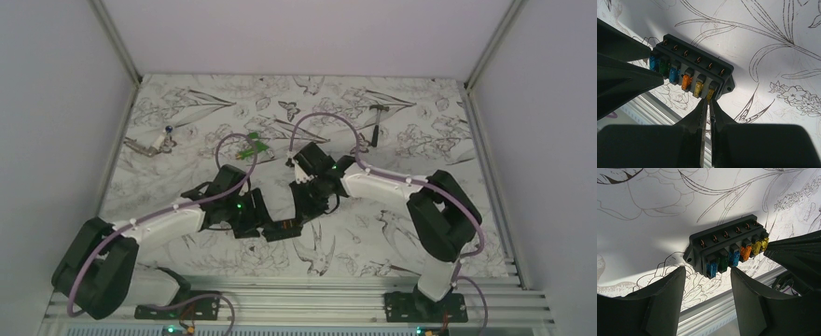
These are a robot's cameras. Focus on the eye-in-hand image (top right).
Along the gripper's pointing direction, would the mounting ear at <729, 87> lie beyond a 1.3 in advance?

no

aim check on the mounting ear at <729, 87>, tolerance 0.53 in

no

